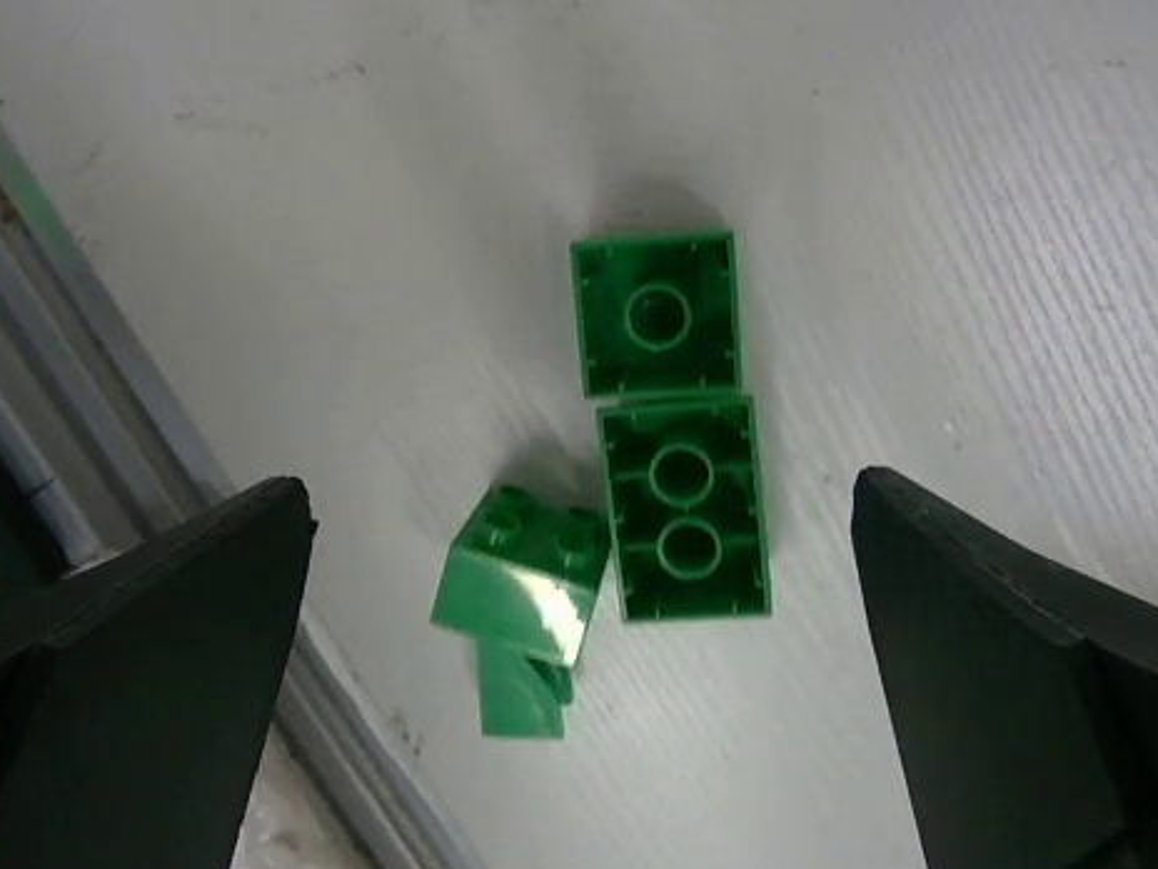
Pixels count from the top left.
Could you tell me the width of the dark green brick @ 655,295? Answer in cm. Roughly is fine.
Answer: 3 centimetres or so.
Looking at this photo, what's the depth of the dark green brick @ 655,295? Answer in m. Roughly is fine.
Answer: It's about 0.19 metres away.
